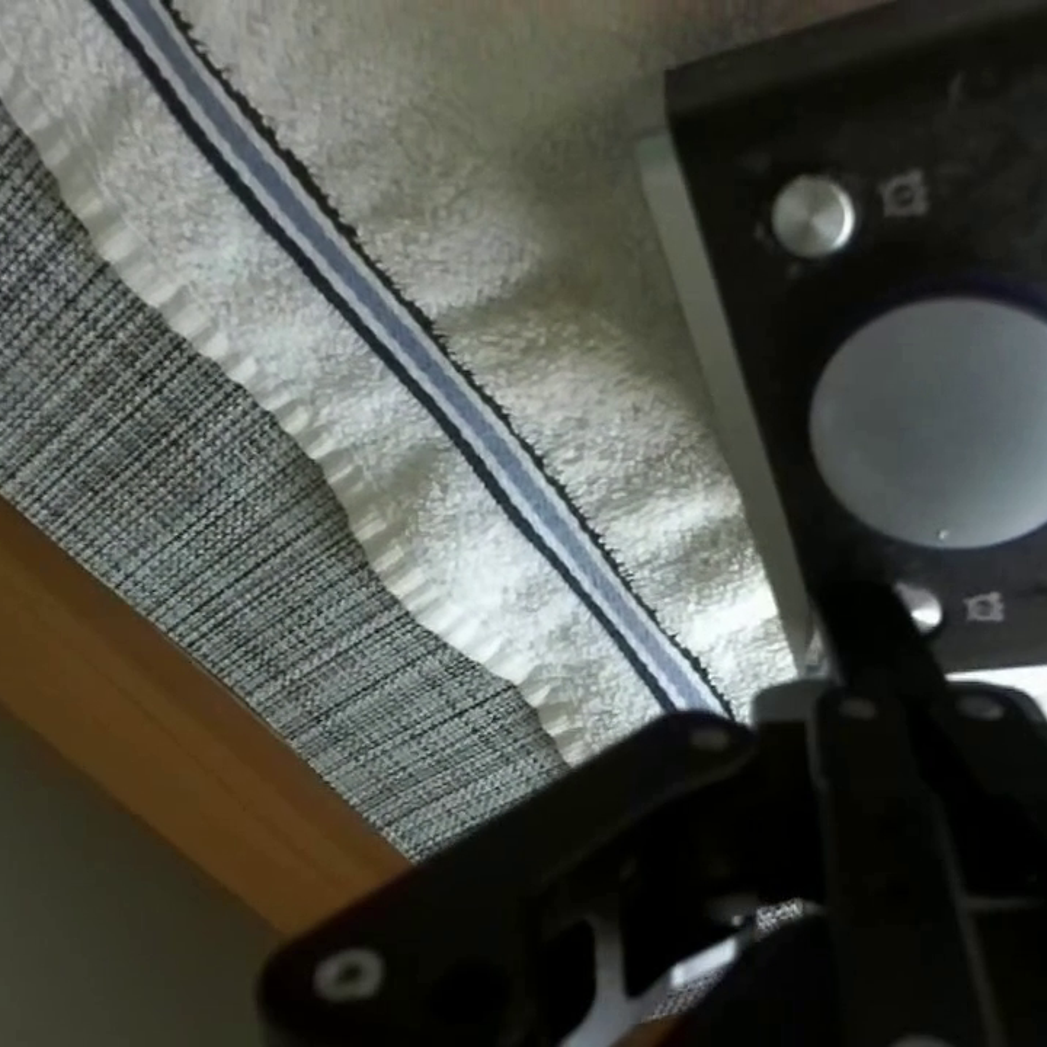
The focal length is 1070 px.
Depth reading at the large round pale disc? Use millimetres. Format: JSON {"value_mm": 143}
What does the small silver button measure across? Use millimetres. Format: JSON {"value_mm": 11}
